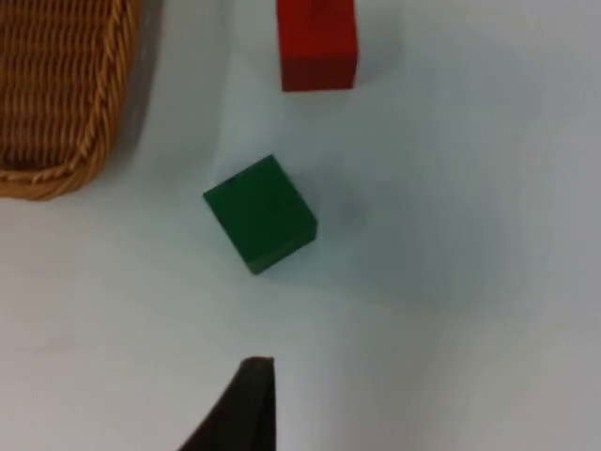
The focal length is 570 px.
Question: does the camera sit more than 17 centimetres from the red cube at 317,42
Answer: Yes.

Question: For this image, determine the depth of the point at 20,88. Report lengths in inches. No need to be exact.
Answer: ~15 inches.

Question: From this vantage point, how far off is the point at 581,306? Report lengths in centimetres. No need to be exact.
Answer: ~37 centimetres.

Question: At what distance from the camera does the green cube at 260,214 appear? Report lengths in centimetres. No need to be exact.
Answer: ~33 centimetres.

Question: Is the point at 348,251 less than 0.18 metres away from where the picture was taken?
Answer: No.

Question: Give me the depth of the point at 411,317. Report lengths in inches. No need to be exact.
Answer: ~14 inches.

